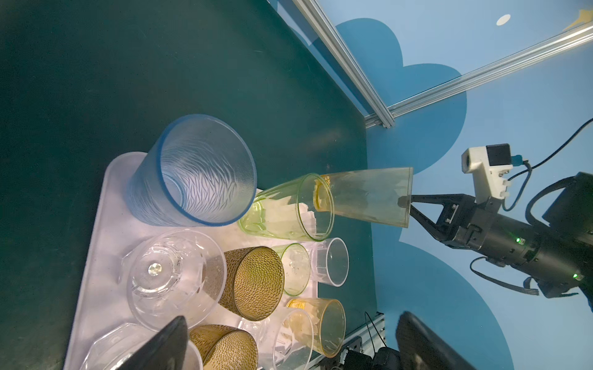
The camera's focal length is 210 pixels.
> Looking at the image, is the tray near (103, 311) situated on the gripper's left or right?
Left
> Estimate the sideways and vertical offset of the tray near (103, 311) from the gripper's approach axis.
Left: 0.183 meters and down: 0.091 meters
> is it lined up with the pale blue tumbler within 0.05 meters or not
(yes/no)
No
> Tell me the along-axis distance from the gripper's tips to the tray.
0.078 meters
